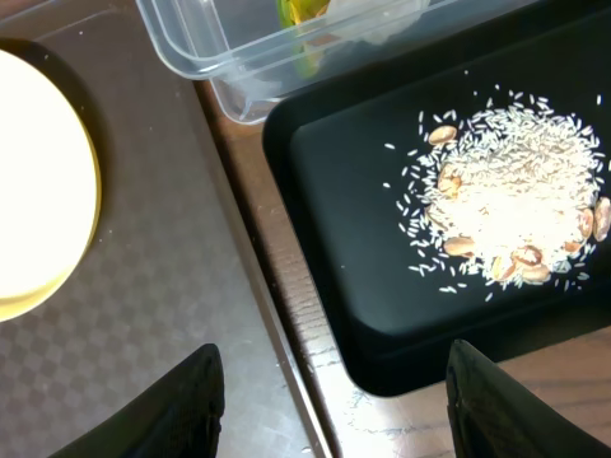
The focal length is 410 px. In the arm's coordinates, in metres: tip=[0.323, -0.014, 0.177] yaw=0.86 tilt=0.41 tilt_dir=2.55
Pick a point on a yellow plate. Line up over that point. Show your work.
Yellow plate: at (9, 158)
Where the gripper would land: (342, 272)
Error right in the picture ≈ -0.233 m
Error up in the picture ≈ 0.077 m
Picture right, in the arm's axes = (cos(yaw), sin(yaw)) = (cos(0.86), sin(0.86)) = (0.652, 0.758)
Picture up, in the arm's axes = (-sin(yaw), cos(yaw)) = (-0.758, 0.652)
Move = error right × picture right + error up × picture up = -0.233 × (0.652, 0.758) + 0.077 × (-0.758, 0.652) = (-0.210, -0.126) m
New position = tip + move = (0.323, -0.014) + (-0.210, -0.126) = (0.113, -0.140) m
Distance to move = √((-0.210)² + (-0.126)²) = 0.245 m
Lined up to begin with (within 0.02 m)? 0.245 ≥ 0.02, so no
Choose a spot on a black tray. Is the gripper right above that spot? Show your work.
Black tray: at (583, 51)
Where the gripper would land: (342, 272)
Error right in the picture ≈ 0.154 m
Error up in the picture ≈ 0.146 m
Picture right, in the arm's axes = (cos(yaw), sin(yaw)) = (cos(0.86), sin(0.86)) = (0.652, 0.758)
Picture up, in the arm's axes = (-sin(yaw), cos(yaw)) = (-0.758, 0.652)
Move = error right × picture right + error up × picture up = 0.154 × (0.652, 0.758) + 0.146 × (-0.758, 0.652) = (-0.010, 0.212) m
New position = tip + move = (0.323, -0.014) + (-0.010, 0.212) = (0.313, 0.198) m
Distance to move = √((-0.010)² + 0.212²) = 0.212 m
Lined up (within 0.02 m)? 0.212 ≥ 0.02, so no
